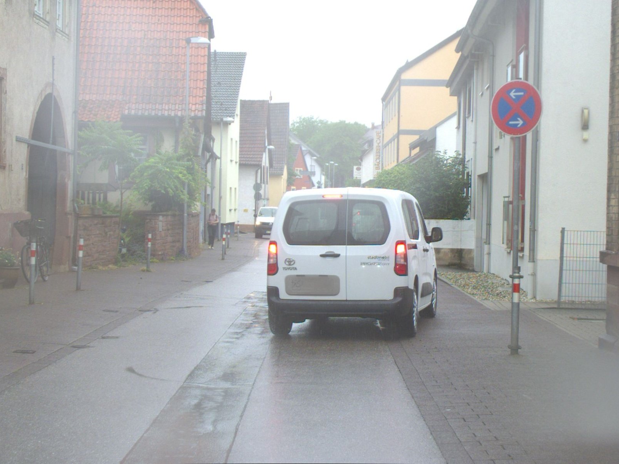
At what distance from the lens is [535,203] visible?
25.3m

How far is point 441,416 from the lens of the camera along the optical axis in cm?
1020

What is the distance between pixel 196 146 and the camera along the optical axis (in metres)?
38.2

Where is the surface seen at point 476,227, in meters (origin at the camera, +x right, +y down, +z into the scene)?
(4.94, -0.13, 39.39)

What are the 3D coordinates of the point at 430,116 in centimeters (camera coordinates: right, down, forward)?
(671, -637, 7388)

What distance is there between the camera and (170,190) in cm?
3741

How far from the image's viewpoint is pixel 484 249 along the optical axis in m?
39.4

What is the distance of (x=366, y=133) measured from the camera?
14.2 meters

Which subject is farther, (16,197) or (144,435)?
(16,197)

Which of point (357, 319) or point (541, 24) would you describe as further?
point (541, 24)

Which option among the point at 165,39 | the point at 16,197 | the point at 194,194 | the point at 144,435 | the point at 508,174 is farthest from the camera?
the point at 165,39

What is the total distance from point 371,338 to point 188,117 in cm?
2399

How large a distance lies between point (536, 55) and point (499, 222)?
28.6 feet

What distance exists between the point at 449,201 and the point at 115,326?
79.5ft

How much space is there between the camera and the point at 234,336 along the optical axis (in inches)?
608

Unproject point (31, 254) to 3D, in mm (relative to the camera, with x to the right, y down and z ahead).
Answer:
(-4654, 368, 22148)

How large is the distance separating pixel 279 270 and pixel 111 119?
18521 mm

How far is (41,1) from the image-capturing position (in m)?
24.9

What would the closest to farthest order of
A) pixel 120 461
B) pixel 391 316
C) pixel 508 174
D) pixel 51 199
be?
pixel 120 461 → pixel 391 316 → pixel 51 199 → pixel 508 174

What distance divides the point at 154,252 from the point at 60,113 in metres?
8.29

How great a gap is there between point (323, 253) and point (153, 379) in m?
4.09

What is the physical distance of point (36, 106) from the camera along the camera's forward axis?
2460 cm

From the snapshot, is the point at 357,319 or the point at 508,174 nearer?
the point at 357,319
